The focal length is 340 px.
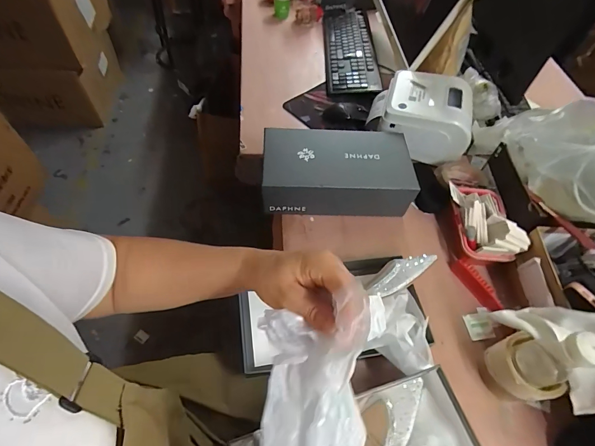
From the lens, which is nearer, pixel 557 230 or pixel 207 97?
pixel 557 230

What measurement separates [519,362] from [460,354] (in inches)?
3.24

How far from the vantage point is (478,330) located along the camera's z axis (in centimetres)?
58.7

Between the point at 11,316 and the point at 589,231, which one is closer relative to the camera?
the point at 11,316

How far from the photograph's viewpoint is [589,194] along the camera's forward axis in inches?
22.96

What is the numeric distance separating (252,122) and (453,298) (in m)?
0.606

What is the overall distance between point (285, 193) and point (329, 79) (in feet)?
1.491

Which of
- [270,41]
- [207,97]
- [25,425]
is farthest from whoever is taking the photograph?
[207,97]

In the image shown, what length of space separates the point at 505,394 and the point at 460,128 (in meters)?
0.499

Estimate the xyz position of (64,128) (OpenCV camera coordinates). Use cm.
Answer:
(-116.0, -47.2, 169.0)

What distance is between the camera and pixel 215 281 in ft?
1.123

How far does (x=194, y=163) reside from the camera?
1.448 metres

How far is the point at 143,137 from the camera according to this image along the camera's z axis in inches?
63.71

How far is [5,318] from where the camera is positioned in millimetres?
208

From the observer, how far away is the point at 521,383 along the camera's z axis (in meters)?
0.476

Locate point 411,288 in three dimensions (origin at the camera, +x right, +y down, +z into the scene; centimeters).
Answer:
(18.8, 10.8, 56.2)

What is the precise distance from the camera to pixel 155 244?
0.387 m

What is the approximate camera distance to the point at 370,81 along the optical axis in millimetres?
926

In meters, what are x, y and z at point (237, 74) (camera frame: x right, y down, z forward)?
(-0.236, -0.581, 1.326)

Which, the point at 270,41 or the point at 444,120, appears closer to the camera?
the point at 444,120

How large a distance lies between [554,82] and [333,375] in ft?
3.169

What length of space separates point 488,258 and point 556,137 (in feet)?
0.989

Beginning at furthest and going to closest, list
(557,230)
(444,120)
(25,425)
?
(444,120)
(557,230)
(25,425)
